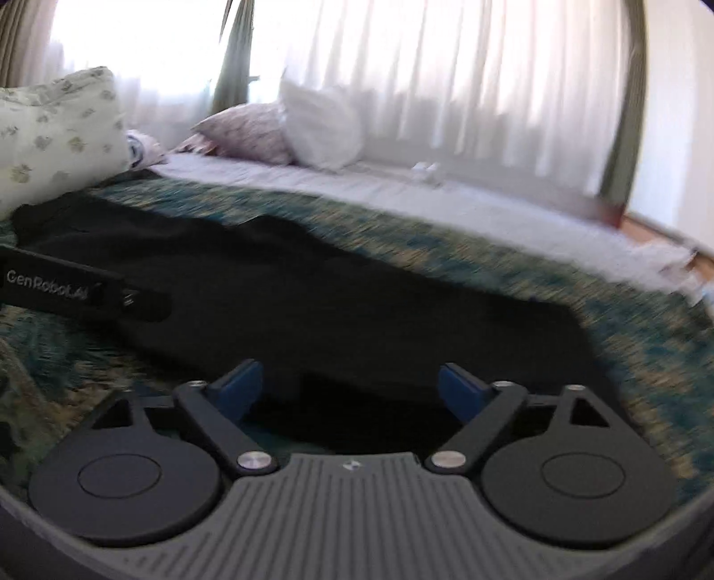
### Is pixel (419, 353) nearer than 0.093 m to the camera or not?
no

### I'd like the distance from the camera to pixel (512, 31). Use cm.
about 119.9 cm

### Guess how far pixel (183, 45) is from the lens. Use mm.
about 1284 mm

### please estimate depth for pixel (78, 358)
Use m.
about 0.160 m

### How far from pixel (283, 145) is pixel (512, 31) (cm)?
about 133.8 cm

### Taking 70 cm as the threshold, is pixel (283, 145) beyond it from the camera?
yes

